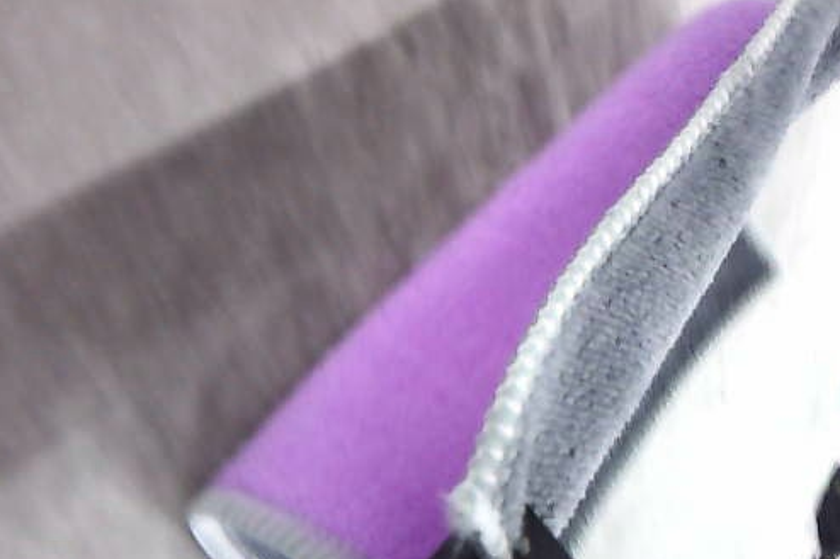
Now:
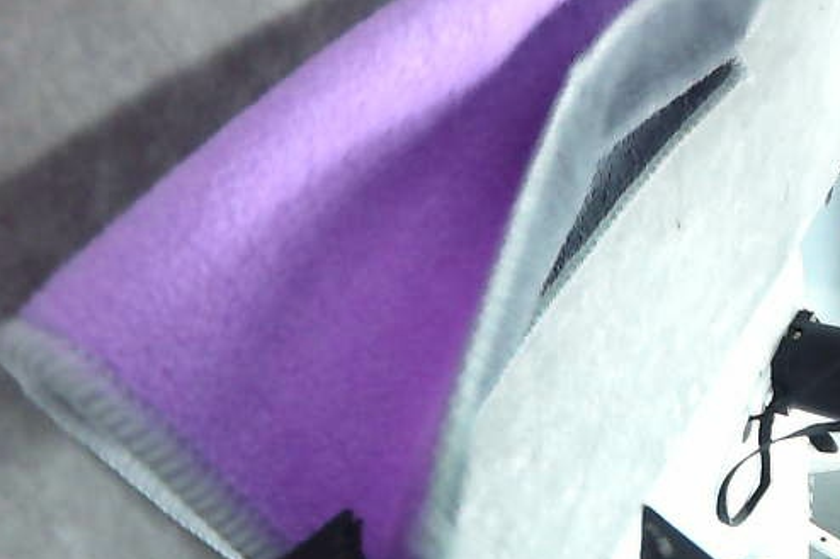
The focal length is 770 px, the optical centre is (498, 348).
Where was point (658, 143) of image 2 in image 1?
[704, 332]
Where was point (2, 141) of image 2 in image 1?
[246, 401]
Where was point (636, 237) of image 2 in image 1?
[688, 412]
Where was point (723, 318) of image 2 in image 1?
[768, 477]
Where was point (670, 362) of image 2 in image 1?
[724, 522]
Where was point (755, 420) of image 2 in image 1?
out of view
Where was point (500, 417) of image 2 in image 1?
out of view
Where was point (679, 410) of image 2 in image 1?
out of view
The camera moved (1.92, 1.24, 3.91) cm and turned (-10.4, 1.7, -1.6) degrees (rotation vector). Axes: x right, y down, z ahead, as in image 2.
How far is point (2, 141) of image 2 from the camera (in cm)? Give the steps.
Same point in image 1: (246, 401)
Lens distortion: small
Corrected for the turn = (246, 401) rotated by (10.4, -1.7, 1.6) degrees = (220, 253)
Parallax in x = 220 − 2 = 218 px
Pixels from centre = 220 − 498 = -278 px
Depth = (focal length × move right − pixels from centre × move ahead) ÷ parallax = (770 × 1.92 − (-278) × 3.91) ÷ 218 = (1478.4 − (-1086.98)) ÷ 218 = 2565.38 ÷ 218 = 11.8 cm
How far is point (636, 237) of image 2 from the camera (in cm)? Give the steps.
Same point in image 1: (688, 412)
Lens distortion: small
Corrected for the turn = (688, 412) rotated by (10.4, -1.7, 1.6) degrees = (664, 277)
Parallax in y = 277 − 237 = 40 px
Pixels from centre = 277 − 348 = -71 px
Depth = (focal length × move down − pixels from centre × move ahead) ÷ parallax = (770 × 1.24 − (-71) × 3.91) ÷ 40 = (954.8 − (-277.61)) ÷ 40 = 1232.41 ÷ 40 = 30.8 cm
